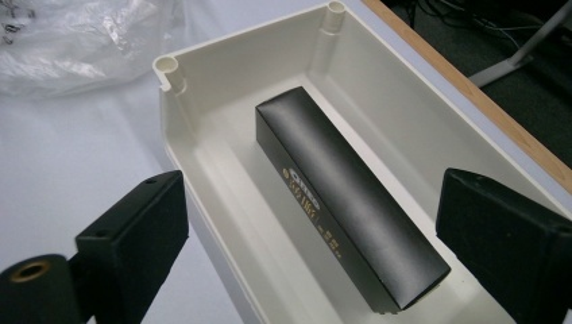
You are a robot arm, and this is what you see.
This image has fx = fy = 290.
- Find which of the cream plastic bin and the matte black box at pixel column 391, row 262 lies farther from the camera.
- I think the cream plastic bin.
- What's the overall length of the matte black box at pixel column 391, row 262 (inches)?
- It measures roughly 7.1 inches.
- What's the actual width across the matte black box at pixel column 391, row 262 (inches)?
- 2.5 inches or so.
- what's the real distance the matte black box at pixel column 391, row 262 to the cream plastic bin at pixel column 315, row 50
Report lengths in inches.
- Straight line: 9.1 inches.
